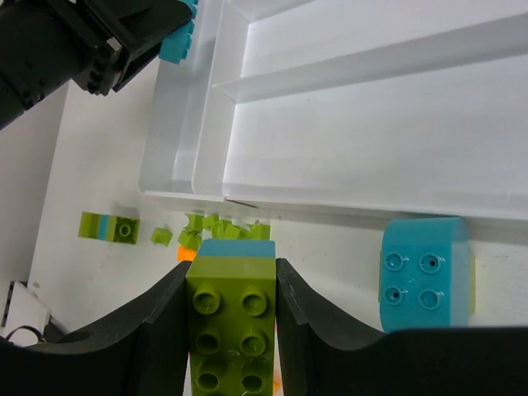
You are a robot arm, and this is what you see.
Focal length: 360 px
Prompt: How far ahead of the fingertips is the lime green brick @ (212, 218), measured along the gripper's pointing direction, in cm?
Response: 13.9 cm

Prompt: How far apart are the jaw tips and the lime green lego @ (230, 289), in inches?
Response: 1.1 in

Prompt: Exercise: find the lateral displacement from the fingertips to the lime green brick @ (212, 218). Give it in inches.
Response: left: 1.1 in

